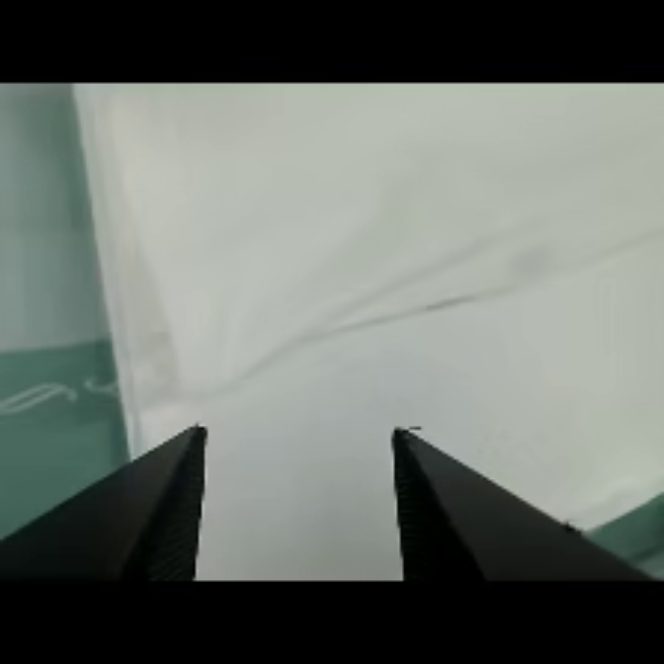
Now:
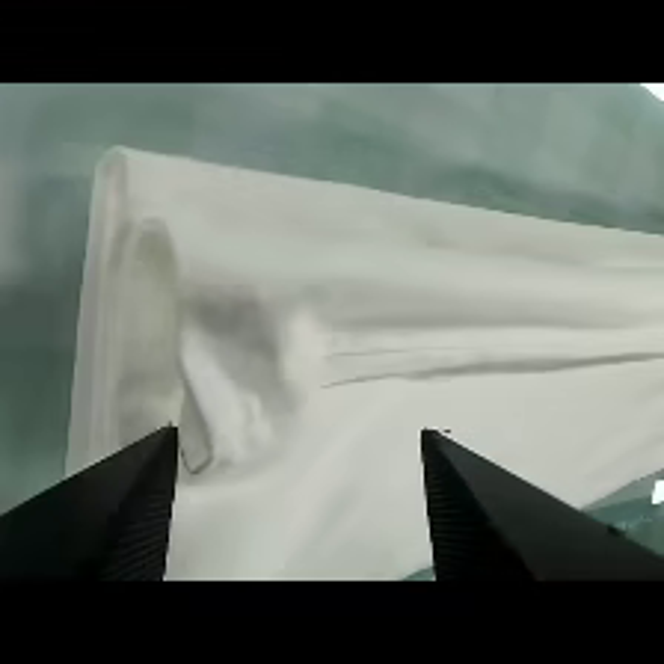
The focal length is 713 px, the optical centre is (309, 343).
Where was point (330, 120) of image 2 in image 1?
out of view
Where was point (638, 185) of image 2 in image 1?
out of view
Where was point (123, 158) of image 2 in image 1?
out of view
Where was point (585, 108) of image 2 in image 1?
out of view
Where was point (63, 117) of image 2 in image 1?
out of view
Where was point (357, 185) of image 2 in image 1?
out of view
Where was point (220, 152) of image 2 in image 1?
out of view
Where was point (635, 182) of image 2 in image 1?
out of view
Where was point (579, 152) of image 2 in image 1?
out of view
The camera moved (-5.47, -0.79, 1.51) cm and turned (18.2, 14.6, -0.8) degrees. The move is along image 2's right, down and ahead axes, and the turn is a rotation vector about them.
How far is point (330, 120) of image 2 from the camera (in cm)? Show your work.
Match in image 1: out of view, so can't triangulate
Depth by eye ≈ 20.3 cm
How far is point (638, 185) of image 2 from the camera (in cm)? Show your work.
Match in image 1: out of view, so can't triangulate
Depth by eye ≈ 34.8 cm
